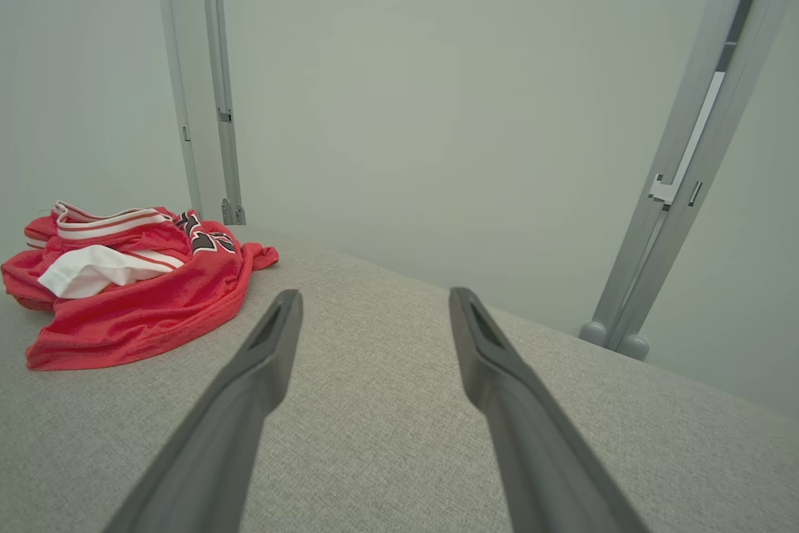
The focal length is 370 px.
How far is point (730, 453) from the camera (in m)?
0.251
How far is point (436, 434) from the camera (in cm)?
24.7
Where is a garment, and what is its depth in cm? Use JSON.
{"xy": [167, 298], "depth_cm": 33.8}
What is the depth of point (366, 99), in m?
0.710
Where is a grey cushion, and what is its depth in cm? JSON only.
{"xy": [19, 446], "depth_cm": 23.8}
